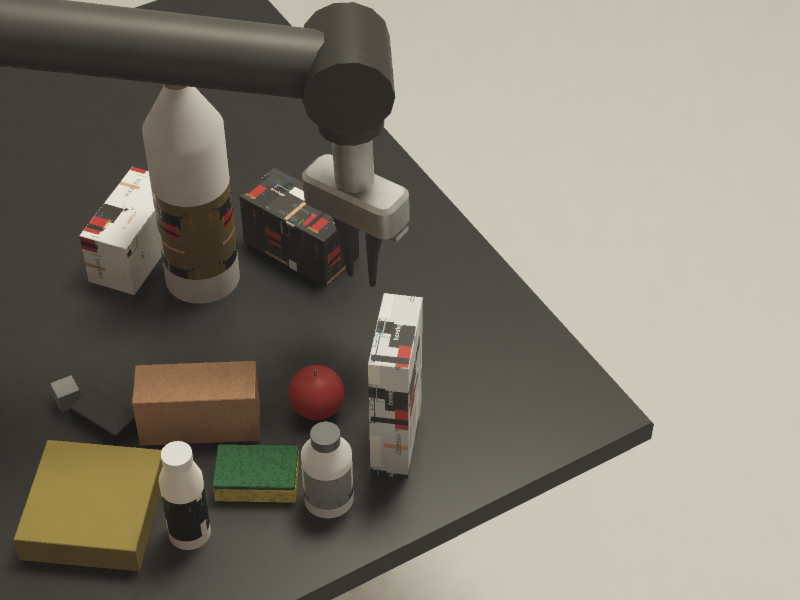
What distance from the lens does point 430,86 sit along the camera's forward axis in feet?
10.726

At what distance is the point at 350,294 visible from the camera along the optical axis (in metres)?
1.843

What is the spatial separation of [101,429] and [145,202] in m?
0.298

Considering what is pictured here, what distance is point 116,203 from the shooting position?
1.838 meters

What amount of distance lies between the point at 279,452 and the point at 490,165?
154.5cm

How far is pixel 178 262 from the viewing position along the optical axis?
178.9 cm

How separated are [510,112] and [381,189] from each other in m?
1.644

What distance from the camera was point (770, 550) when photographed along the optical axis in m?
2.469

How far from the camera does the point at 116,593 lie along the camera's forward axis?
5.116ft

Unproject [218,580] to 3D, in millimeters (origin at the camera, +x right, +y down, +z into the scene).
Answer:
(-182, 282, 1570)

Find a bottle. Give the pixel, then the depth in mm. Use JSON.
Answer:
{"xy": [183, 497], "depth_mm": 1531}

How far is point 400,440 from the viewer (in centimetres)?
161.1

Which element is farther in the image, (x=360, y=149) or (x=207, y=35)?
(x=360, y=149)

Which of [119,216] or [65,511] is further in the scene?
[119,216]

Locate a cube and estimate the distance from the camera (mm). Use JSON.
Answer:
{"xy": [65, 392], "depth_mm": 1707}

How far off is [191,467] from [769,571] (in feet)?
4.045

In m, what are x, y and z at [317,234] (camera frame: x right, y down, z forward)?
(-0.095, -0.075, 1.803)

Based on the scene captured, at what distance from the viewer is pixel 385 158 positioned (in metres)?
2.010
